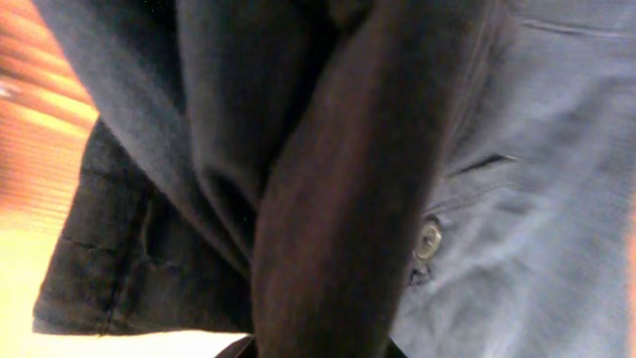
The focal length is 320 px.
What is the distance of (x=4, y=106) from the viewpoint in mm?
168

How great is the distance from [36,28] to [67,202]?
0.299 feet

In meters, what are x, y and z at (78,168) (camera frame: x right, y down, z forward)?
(-0.135, -0.006, 0.177)

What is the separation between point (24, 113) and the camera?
169mm

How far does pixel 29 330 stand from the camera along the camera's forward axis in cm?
19.5

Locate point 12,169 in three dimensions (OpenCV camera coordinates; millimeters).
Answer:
(-169, -6, 175)

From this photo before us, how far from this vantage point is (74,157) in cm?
17.6

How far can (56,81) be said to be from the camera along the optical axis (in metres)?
0.167

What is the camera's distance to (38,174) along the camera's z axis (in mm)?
176

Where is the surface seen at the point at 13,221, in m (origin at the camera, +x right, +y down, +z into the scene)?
(-0.174, 0.023, 0.181)

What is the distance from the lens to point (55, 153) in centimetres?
17.5

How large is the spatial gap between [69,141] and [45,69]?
3.8 cm

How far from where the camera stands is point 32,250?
18.5 centimetres

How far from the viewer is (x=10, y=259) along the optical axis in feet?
0.607
